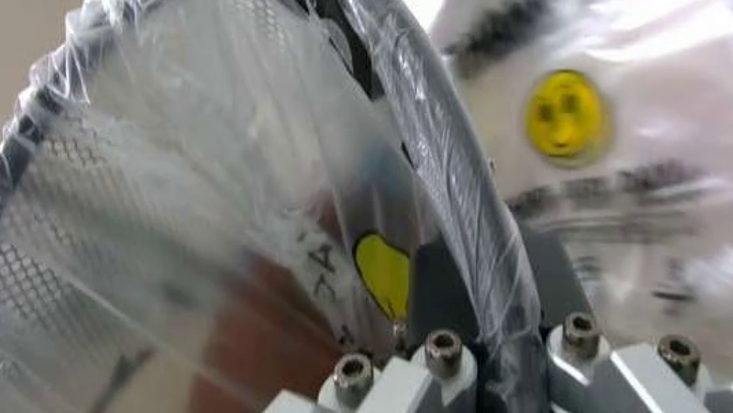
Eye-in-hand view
Would you say the yellow smiley at [565, 116] is wider than 4.6 centimeters? (Y/N)
Y
What's the depth to the yellow smiley at [565, 116], in cm? Leave out the unit.
41.0
